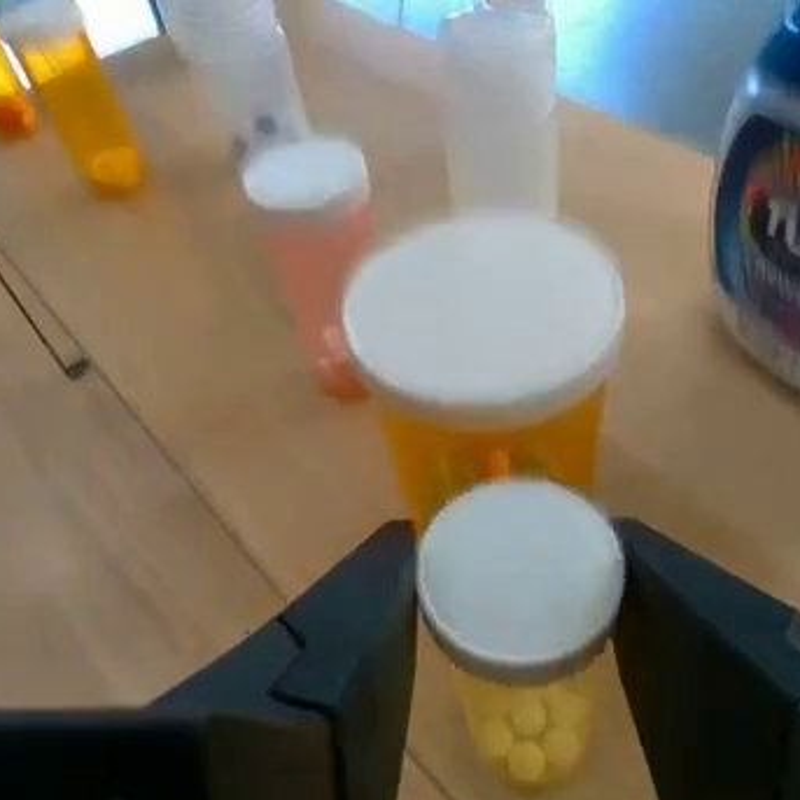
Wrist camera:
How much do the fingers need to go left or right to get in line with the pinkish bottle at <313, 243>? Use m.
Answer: 0.040 m to the left.
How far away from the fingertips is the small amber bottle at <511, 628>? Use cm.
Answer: 2.0 cm.
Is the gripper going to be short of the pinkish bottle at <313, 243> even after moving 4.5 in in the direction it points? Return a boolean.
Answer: False
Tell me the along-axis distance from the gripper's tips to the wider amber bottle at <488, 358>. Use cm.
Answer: 1.1 cm.
